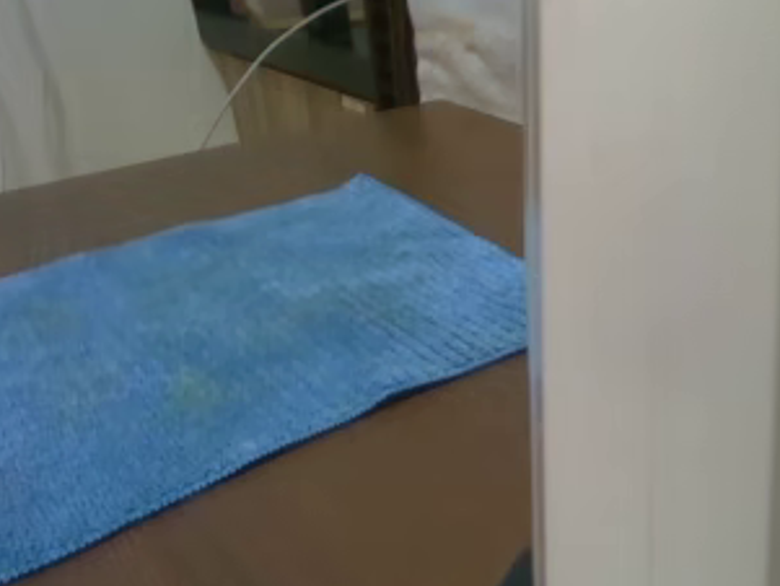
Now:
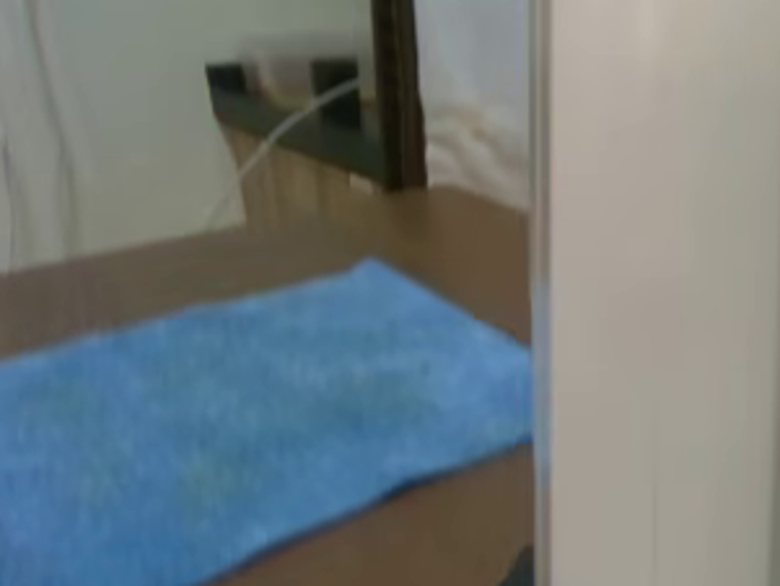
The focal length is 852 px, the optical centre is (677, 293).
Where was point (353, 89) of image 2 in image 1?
[341, 7]
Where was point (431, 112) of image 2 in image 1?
[421, 26]
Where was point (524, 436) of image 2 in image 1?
[521, 348]
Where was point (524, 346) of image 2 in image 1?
[518, 258]
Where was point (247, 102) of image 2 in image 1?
[233, 24]
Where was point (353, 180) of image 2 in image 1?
[345, 100]
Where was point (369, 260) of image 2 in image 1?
[360, 176]
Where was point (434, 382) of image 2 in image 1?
[427, 294]
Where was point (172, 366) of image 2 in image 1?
[158, 284]
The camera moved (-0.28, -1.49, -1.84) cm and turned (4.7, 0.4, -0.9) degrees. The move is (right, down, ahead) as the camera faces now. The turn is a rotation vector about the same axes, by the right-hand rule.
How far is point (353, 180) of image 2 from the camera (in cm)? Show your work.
In image 1: (345, 100)
Lens distortion: small
With the camera's turn undone = (345, 100) rotated by (-4.7, -0.4, 0.9) degrees = (346, 167)
Shift in y = 167 − 180 = -13 px
Pixels from centre = 167 − 293 = -126 px
Depth = (focal length × move down − pixels from centre × move ahead) / shift = (852 × (-1.49) − (-126) × (-1.84)) / (-13) = (-1269.48 − 231.84) / (-13) = -1501.32 / (-13) = 115.5 cm
